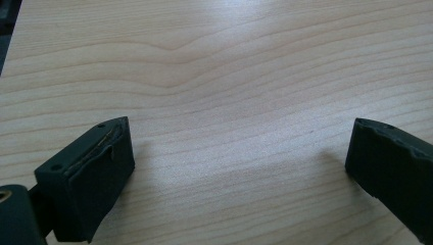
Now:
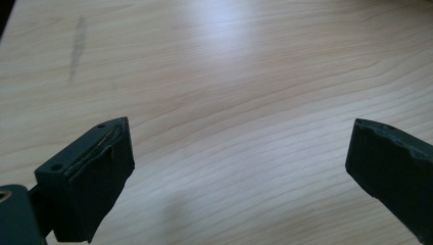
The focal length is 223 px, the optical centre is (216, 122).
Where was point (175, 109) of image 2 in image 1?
[262, 18]
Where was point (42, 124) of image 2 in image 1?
[104, 21]
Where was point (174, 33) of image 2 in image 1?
out of view
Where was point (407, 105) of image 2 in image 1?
out of view
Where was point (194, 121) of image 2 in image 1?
[288, 32]
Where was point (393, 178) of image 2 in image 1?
on the gripper
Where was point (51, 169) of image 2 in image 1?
on the gripper
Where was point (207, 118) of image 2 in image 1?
[303, 31]
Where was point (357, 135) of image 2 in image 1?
on the gripper
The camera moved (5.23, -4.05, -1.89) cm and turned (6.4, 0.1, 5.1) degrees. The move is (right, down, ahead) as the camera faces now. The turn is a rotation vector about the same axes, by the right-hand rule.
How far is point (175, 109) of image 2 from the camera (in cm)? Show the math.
Match in image 1: (262, 18)
Lens distortion: small
Corrected for the turn = (262, 18) rotated by (-6.4, -0.1, -5.1) degrees = (252, 44)
Parallax in x = 252 - 175 = 77 px
Pixels from centre = 252 - 216 = 36 px
Depth = (focal length * move right - pixels from centre * move ahead) / parallax = (223 * 5.23 - 36 * (-1.89)) / 77 = (1166.29 - (-68.04)) / 77 = 1234.33 / 77 = 16.0 cm
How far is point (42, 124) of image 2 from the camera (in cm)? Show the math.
Match in image 1: (104, 21)
Lens distortion: small
Corrected for the turn = (104, 21) rotated by (-6.4, -0.1, -5.1) degrees = (101, 59)
Parallax in y = 59 - 124 = -65 px
Pixels from centre = 59 - 122 = -63 px
Depth = (focal length * move down - pixels from centre * move ahead) / parallax = (223 * (-4.05) - (-63) * (-1.89)) / (-65) = (-903.15 - 119.07) / (-65) = -1022.22 / (-65) = 15.7 cm
